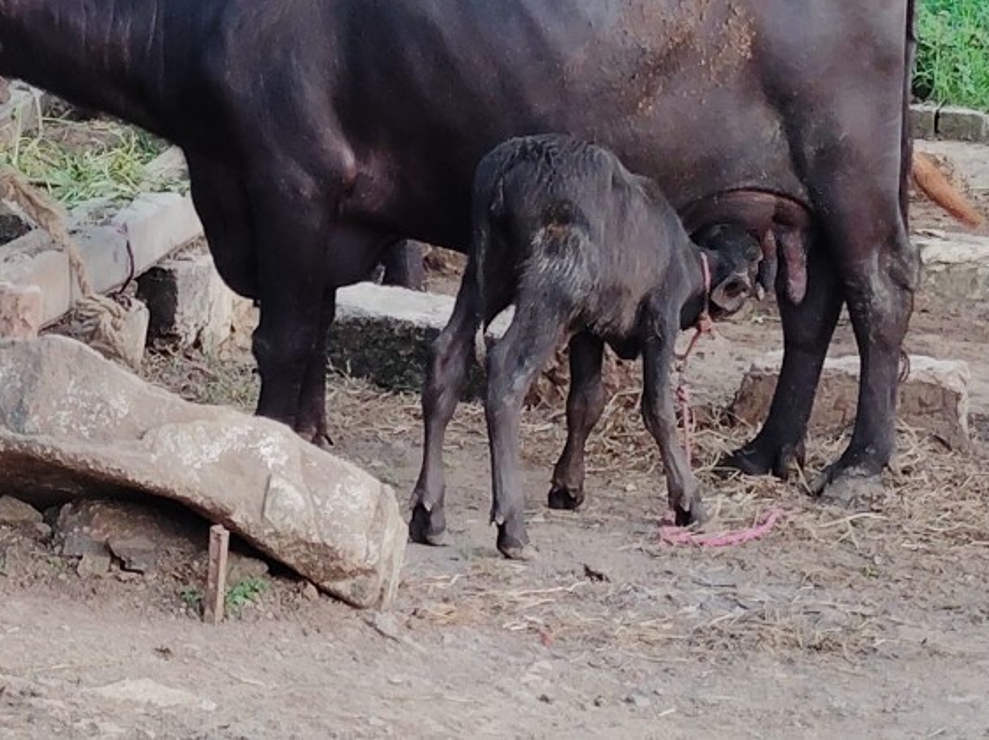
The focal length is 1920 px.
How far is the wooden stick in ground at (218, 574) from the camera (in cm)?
419.5
